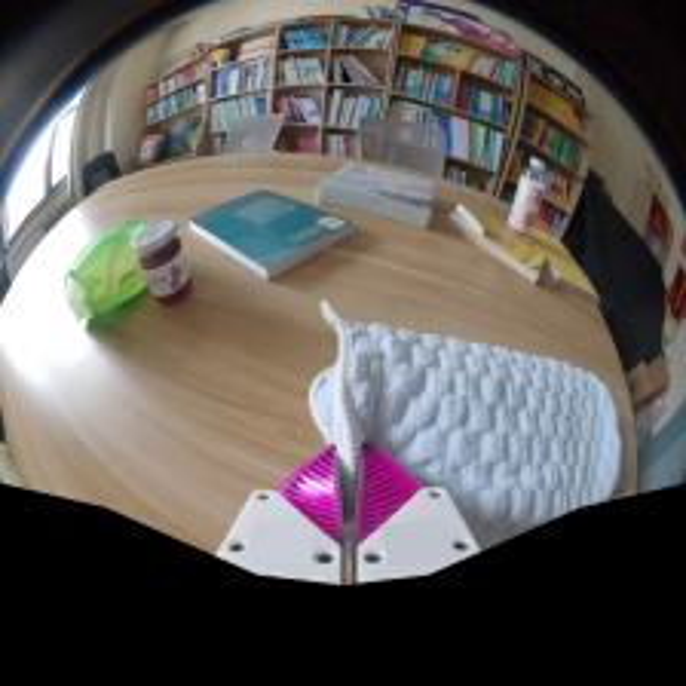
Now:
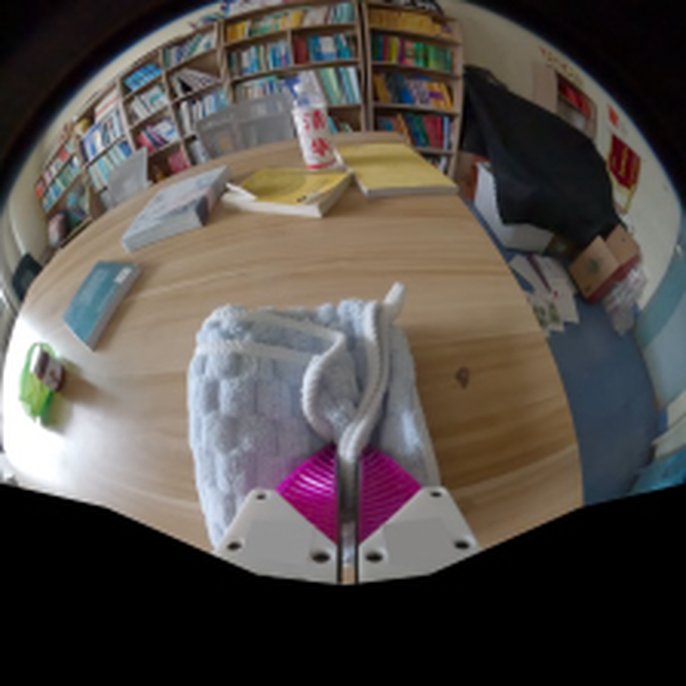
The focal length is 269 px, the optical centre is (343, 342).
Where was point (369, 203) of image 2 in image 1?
[555, 287]
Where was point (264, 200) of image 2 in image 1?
[493, 242]
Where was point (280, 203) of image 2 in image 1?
[507, 253]
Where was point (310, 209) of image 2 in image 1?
[530, 273]
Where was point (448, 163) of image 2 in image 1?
hidden
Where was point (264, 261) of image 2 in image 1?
[509, 300]
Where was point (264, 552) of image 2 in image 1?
on the gripper
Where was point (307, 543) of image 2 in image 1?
on the gripper
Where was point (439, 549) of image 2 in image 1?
on the gripper
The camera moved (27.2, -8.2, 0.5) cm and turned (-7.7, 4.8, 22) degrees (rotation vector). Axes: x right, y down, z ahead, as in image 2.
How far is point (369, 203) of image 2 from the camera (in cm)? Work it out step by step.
In image 1: (555, 287)
Lens distortion: too large to triangulate
Depth ≈ 39.4 cm
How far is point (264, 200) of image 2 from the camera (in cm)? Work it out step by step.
In image 1: (493, 242)
Lens distortion: too large to triangulate
Depth ≈ 38.5 cm
